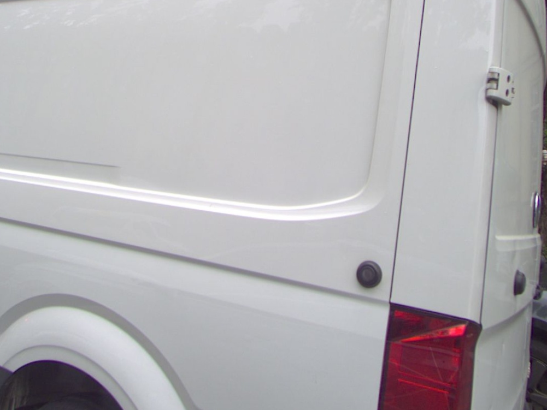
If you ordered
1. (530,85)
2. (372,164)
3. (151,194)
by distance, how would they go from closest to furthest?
(372,164) < (530,85) < (151,194)

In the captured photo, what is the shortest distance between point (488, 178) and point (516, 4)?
1.46 feet

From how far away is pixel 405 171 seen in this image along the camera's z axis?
1.20m

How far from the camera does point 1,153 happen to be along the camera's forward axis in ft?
6.89

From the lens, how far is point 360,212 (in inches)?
55.7

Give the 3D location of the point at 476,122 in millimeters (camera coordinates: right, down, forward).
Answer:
(424, -167, 1139)

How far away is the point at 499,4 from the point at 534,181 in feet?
1.33

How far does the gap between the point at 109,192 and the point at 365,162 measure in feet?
3.22

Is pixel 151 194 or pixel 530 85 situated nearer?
pixel 530 85

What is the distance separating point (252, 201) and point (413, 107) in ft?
1.69

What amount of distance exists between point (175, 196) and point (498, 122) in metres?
0.96

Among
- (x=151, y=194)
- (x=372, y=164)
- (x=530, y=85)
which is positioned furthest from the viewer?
(x=151, y=194)

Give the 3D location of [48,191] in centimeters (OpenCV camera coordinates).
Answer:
(-82, -5, 193)

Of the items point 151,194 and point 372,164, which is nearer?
point 372,164

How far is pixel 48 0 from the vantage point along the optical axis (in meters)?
2.08

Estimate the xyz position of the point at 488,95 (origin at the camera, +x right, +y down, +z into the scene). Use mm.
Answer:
(517, -256, 1314)

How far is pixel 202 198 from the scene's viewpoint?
1.68 m

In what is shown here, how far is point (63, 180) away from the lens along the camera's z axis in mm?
1921

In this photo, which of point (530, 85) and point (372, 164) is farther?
point (530, 85)

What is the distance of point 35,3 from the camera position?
2.12 m

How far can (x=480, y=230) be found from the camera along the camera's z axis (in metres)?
1.28

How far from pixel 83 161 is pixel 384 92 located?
1.02 meters

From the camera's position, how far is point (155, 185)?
1.51m
